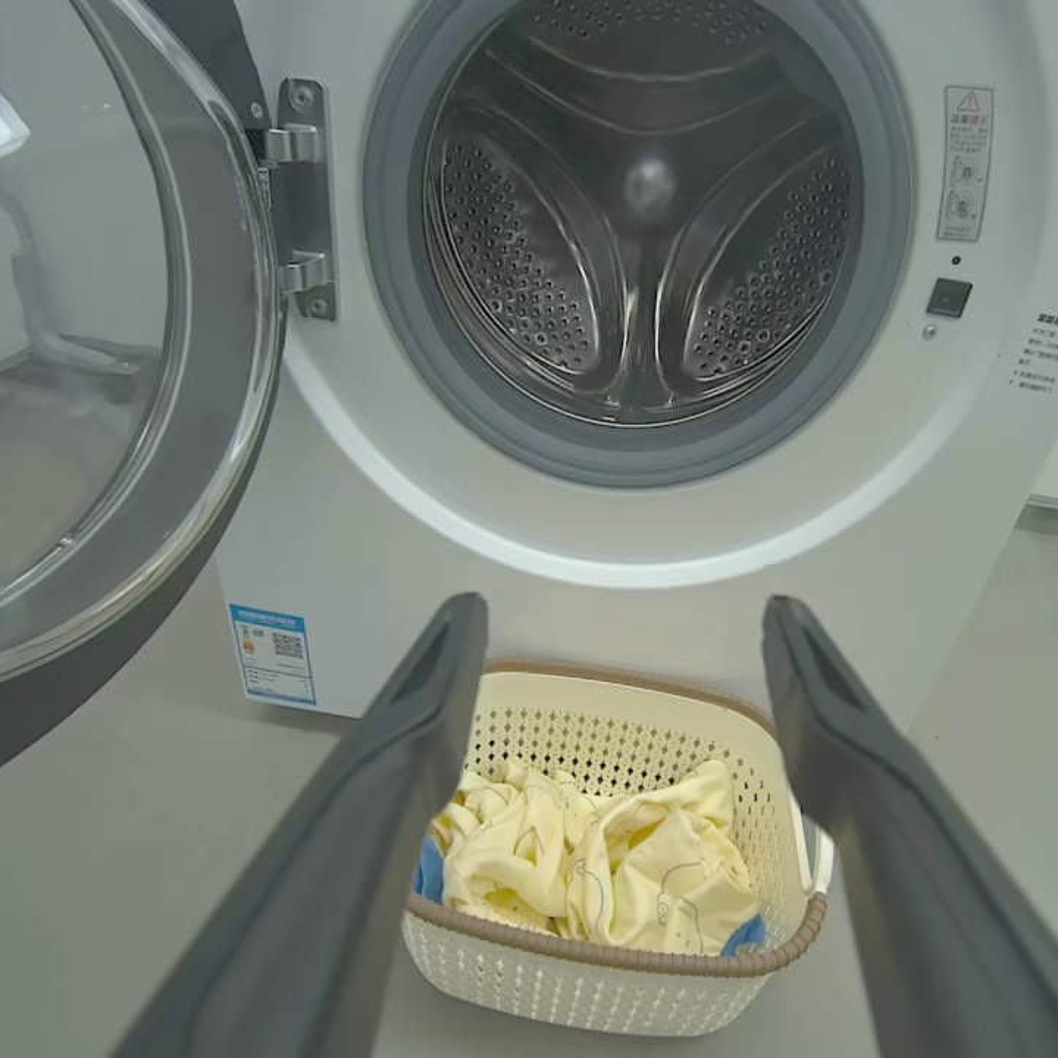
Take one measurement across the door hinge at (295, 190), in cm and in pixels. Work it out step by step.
Actual span ≈ 13.9 cm
Edge pixels: (290, 78), (302, 313)
Apparent span = √((302 - 290)² + (313 - 78)²) = 235 px
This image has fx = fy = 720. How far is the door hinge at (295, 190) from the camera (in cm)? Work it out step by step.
Distance = focal length × actual span / apparent span = 720 × 13.9 / 235 = 42.6 cm
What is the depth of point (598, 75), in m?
0.428
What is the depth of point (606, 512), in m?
0.547
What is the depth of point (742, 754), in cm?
59.0
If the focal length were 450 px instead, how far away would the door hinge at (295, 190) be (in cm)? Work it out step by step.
Distance = focal length × actual span / apparent span = 450 × 13.9 / 235 = 26.6 cm
